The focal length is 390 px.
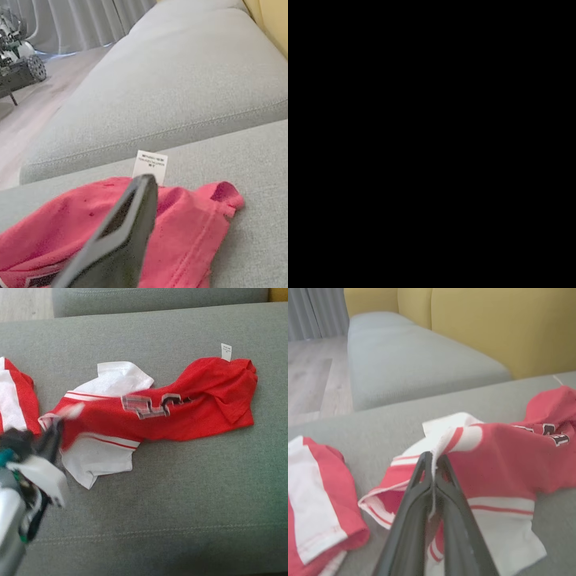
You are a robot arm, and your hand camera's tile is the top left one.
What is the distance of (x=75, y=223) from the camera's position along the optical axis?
28.5 cm

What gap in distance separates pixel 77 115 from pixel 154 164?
0.486 m

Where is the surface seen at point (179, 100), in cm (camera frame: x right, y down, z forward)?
(6.5, -7.8, 70.4)

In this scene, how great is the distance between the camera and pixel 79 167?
699mm

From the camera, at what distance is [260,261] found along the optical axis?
259mm

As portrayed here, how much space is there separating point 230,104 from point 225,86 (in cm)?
5.9

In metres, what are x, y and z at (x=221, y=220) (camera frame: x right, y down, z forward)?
(0.055, 0.055, 0.272)

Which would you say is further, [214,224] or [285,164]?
[285,164]

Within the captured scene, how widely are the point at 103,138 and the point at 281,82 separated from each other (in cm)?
33.0

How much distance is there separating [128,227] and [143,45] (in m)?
1.110

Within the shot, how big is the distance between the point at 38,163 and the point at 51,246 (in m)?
0.456

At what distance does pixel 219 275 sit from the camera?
0.263 metres

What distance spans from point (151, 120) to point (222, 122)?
0.413 ft

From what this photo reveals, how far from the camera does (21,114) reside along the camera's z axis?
245.0 cm

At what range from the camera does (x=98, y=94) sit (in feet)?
2.860

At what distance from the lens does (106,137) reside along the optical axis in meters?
0.701

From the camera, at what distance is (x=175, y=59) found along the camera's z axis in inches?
35.97

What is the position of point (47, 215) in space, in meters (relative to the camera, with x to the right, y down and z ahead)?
(-0.064, 0.050, 0.284)

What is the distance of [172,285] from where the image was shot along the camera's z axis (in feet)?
0.795
